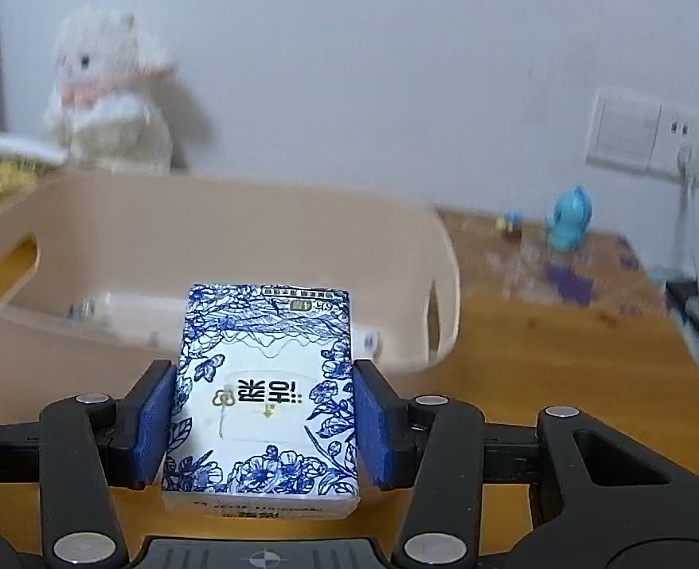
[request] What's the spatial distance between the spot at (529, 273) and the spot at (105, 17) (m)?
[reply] 0.520
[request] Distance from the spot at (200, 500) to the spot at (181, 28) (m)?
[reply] 0.642
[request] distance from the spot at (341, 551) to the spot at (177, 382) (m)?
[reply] 0.080
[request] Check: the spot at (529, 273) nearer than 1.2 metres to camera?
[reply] yes
